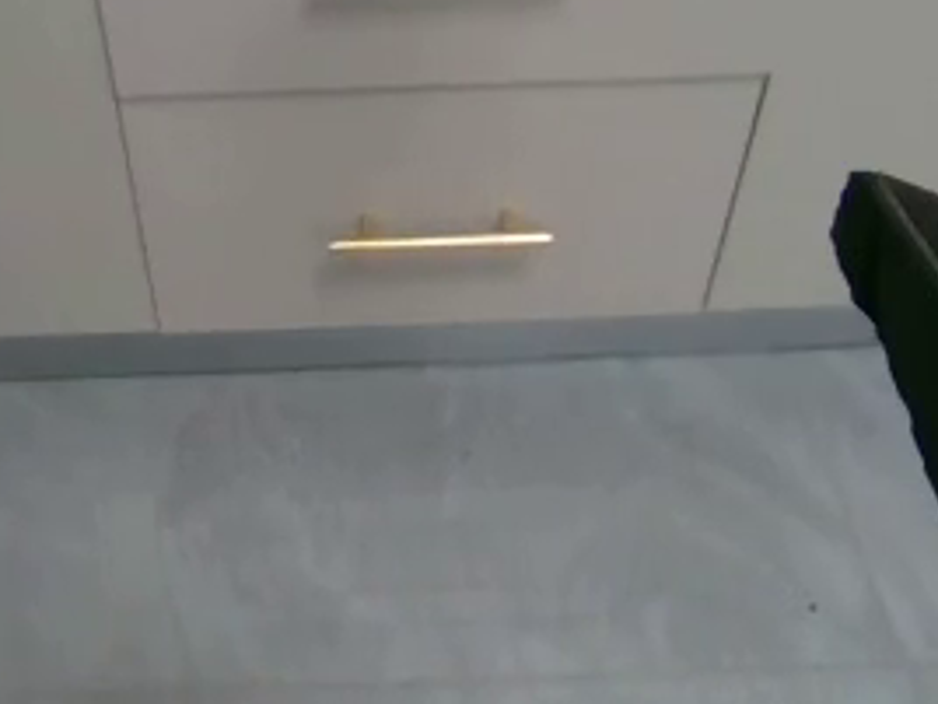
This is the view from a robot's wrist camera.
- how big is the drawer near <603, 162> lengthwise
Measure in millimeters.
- approximately 387 millimeters
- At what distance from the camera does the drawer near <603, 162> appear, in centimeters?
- approximately 73.2 centimeters
